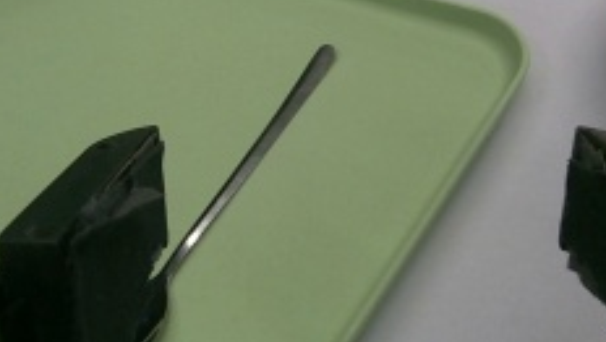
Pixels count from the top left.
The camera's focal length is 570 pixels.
the spot at x=466, y=325 farther than the spot at x=40, y=322 by: 11.7 centimetres
distance the spot at x=343, y=327 to the spot at x=374, y=244: 3.3 centimetres
Euclidean distance the spot at x=466, y=325 to the spot at x=61, y=22: 29.8 centimetres
distance from camera to the spot at x=479, y=113: 23.5 centimetres
distance camera to the spot at x=440, y=264: 20.2 centimetres
greater camera distance (the spot at x=343, y=327, the spot at x=61, y=22): the spot at x=61, y=22
estimated depth of the spot at x=374, y=244: 21.0 centimetres
